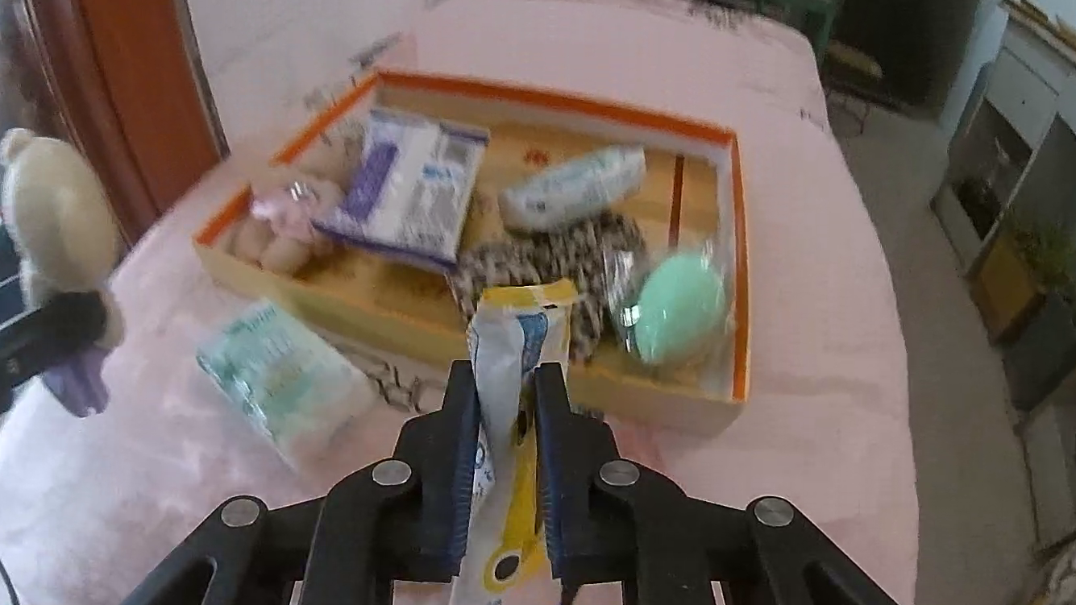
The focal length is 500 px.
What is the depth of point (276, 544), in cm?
6.3
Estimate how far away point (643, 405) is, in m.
0.202
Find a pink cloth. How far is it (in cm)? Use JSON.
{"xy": [802, 381], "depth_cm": 22.6}
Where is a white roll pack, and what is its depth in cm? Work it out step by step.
Position in the image: (576, 180)
Edges: (502, 218), (646, 164)
Size in the image = sqrt((646 - 502)^2 + (218 - 164)^2) = 154 px
Actual size: about 8.7 cm
Distance = focal length * actual size / size in the image = 500 * 8.7 / 154 = 28.2 cm
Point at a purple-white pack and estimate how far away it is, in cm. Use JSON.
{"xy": [407, 188], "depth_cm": 26.5}
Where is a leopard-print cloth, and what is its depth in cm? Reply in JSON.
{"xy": [544, 260], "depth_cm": 24.9}
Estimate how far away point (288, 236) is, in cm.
26.2
